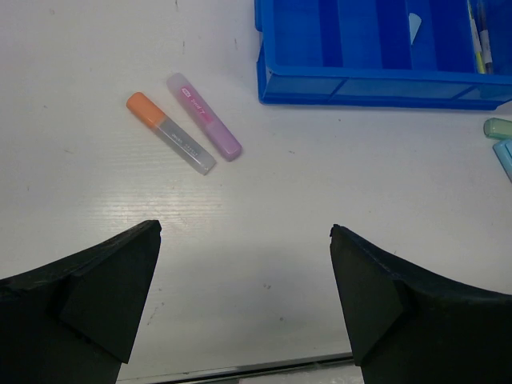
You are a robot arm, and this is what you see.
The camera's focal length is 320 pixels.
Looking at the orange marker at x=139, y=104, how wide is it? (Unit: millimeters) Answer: 22 mm
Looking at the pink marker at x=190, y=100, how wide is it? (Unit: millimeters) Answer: 24 mm
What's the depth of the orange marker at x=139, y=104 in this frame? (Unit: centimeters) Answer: 34.3 cm
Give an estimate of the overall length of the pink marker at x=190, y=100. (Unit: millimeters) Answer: 122 mm
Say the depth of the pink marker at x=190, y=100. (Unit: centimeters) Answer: 35.5 cm
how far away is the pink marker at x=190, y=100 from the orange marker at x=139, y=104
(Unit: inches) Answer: 2.2 in
